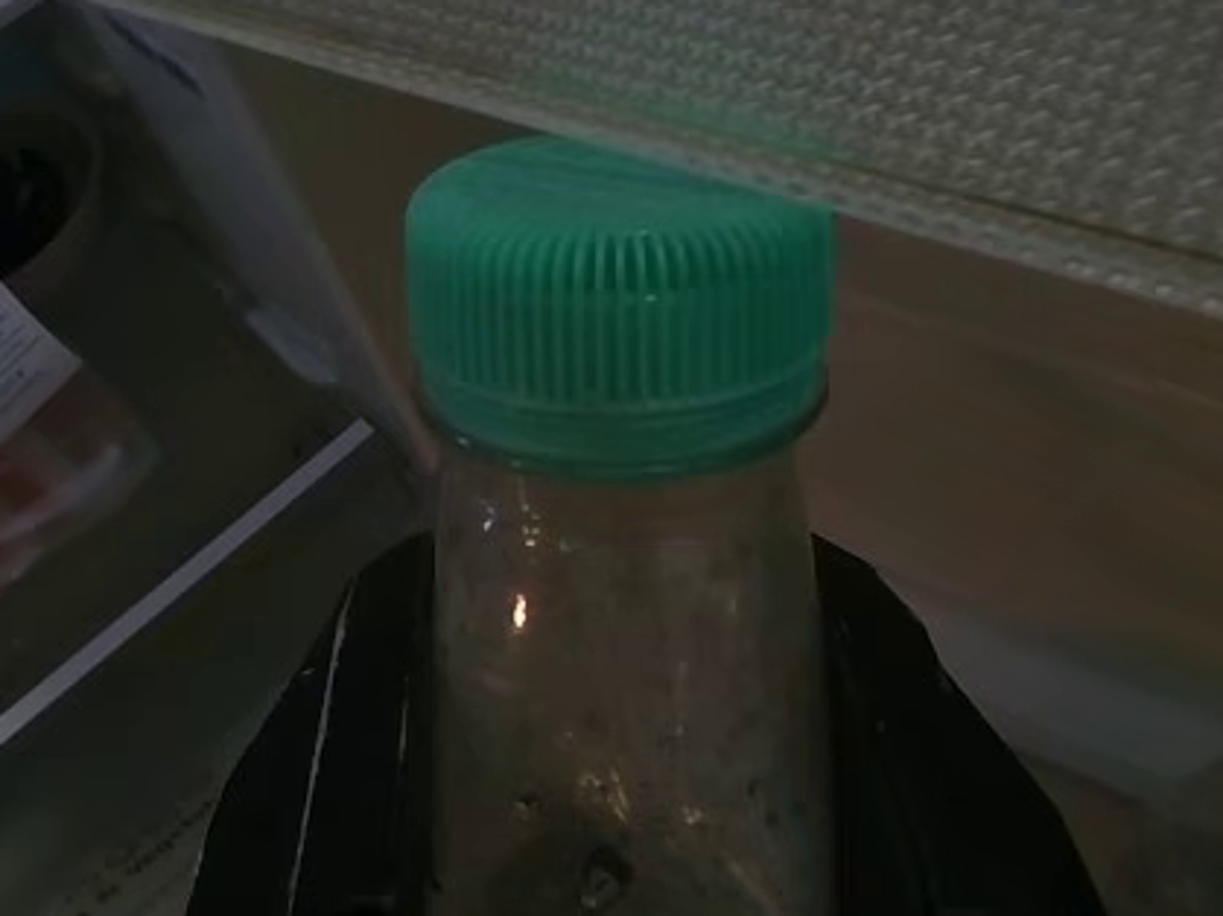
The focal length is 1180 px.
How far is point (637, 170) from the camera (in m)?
0.084
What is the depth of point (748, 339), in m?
0.075
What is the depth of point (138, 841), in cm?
69.0
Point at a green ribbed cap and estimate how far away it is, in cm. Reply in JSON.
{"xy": [623, 319], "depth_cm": 7.2}
